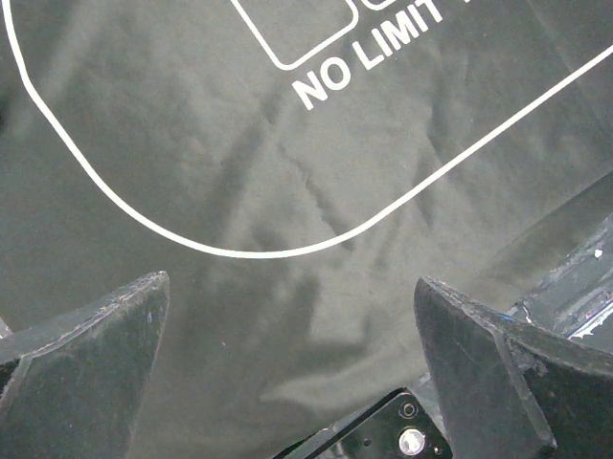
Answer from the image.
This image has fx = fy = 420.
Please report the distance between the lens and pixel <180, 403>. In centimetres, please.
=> About 29.5 centimetres.
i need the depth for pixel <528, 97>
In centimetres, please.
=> About 32.1 centimetres.
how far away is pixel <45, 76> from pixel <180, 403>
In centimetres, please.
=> About 24.9 centimetres.
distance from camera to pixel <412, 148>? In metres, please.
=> About 0.311 metres.
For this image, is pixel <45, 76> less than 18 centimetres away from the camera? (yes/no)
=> No.
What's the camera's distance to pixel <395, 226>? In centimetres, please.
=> About 31.1 centimetres.
